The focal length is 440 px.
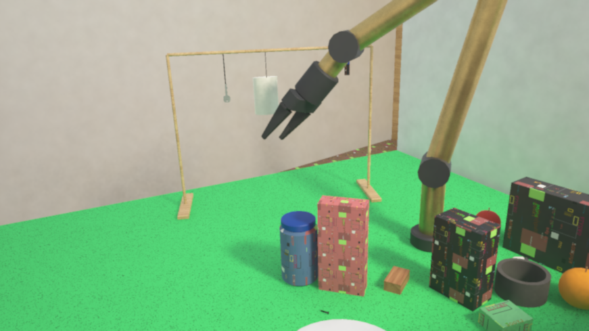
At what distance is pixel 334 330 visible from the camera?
74.3 cm

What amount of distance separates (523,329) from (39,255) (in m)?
1.027

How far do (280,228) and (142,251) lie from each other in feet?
1.243

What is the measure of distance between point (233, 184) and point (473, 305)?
2.789 ft

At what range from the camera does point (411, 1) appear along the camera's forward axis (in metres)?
0.866

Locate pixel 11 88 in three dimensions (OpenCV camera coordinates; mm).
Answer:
(-1589, -434, 2480)

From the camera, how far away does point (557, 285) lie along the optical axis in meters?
0.864

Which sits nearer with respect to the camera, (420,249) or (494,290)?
(494,290)

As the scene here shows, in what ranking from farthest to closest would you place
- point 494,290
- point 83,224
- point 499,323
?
1. point 83,224
2. point 494,290
3. point 499,323

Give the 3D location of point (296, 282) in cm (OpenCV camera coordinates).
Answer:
(0.3, 23.2, 87.8)

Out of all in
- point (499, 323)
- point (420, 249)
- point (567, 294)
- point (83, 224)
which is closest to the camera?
point (499, 323)

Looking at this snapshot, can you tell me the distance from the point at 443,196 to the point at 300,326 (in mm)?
431

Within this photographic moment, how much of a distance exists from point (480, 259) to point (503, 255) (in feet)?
0.836

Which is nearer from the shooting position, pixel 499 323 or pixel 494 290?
pixel 499 323

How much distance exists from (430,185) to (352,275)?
0.884 ft

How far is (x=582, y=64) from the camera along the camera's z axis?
3.417 ft

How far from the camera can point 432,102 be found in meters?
1.518

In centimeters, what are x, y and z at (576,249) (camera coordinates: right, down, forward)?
(55.4, 16.4, 86.6)

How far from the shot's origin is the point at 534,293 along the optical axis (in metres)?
0.793

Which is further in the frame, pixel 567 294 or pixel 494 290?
pixel 494 290

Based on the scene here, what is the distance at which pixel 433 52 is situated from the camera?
1472 millimetres

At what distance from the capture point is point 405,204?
124.4 centimetres

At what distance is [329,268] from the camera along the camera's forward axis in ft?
2.795
